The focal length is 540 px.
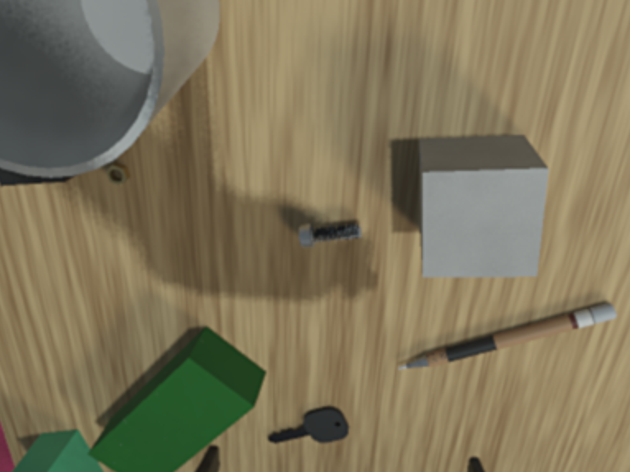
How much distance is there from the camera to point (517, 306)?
0.283 m

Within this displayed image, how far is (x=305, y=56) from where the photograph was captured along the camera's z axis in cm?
24.4

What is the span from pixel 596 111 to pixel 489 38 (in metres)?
0.058

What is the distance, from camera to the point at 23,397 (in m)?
0.368

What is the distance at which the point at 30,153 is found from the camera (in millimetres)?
184

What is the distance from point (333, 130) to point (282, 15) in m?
0.055

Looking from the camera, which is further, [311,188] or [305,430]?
[305,430]

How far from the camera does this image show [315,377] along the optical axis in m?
0.325

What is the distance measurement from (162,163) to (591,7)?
0.207 metres

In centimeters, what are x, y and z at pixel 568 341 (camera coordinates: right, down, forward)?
(13.9, 5.8, 28.8)

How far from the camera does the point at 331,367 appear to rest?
1.048 ft

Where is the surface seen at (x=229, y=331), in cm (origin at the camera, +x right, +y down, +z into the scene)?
(-5.0, 5.6, 31.8)

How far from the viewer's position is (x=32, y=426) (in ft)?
1.246

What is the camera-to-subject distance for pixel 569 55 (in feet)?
0.744

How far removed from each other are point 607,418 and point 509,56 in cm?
21.9

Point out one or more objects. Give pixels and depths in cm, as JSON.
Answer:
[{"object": "block", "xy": [180, 411], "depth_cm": 31.1}, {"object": "pen", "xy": [515, 336], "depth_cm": 28.3}, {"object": "cup", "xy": [56, 41], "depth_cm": 23.0}, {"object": "cube", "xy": [481, 206], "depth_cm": 21.2}, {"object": "key", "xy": [316, 426], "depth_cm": 33.7}, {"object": "nut", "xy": [112, 173], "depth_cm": 28.2}]
